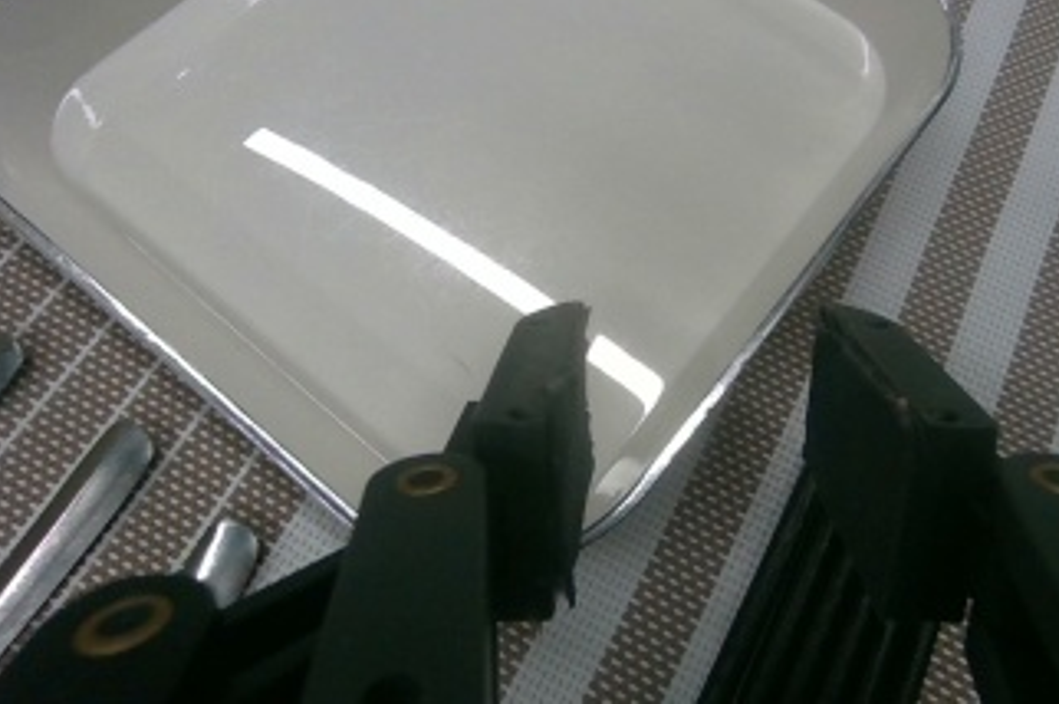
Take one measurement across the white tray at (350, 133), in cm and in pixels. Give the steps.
Actual size ≈ 15.9 cm
Edges: (14, 222), (843, 222)
Size in pixels = 843 − 14 = 829 px
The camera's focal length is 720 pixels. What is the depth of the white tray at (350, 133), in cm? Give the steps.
Depth = focal length × actual size / size in pixels = 720 × 15.9 / 829 = 13.8 cm
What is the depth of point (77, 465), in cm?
12.1
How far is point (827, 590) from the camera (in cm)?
11.8
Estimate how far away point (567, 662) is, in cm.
11.4
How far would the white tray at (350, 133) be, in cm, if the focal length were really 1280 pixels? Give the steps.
Depth = focal length × actual size / size in pixels = 1280 × 15.9 / 829 = 24.6 cm
